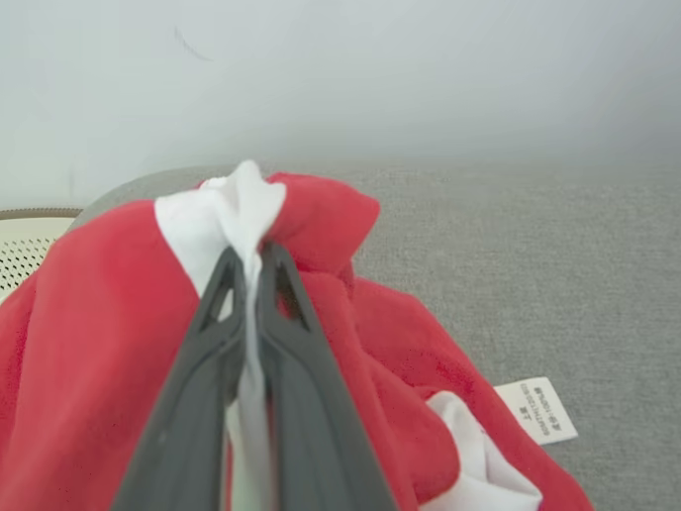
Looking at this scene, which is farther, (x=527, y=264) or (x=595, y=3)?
(x=595, y=3)

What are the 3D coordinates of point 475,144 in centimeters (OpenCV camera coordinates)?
(10.7, -9.1, 41.4)

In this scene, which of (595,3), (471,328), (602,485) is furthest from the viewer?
(595,3)

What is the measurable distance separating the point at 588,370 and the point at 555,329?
2.0cm

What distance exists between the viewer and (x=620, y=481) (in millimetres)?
181

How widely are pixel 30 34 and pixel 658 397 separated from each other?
44.7cm

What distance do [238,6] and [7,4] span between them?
185 mm

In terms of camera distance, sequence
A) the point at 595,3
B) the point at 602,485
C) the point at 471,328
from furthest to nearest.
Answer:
1. the point at 595,3
2. the point at 471,328
3. the point at 602,485

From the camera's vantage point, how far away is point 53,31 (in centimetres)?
33.4

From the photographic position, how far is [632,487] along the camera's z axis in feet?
0.59

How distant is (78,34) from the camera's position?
13.26 inches

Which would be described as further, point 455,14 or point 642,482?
point 455,14

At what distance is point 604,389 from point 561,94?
0.25 meters

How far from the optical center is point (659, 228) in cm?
26.7

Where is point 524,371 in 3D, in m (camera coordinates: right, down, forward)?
(0.069, 0.044, 0.206)

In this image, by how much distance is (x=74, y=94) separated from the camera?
0.38m

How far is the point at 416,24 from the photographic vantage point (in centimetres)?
33.7

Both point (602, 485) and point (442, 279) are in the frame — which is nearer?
point (602, 485)

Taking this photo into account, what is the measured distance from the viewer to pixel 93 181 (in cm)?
45.3

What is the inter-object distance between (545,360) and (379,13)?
245 millimetres

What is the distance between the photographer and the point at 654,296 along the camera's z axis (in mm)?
233

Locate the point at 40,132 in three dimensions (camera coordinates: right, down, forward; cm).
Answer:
(-28.2, -11.5, 40.5)

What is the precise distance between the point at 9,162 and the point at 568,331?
1.613 ft
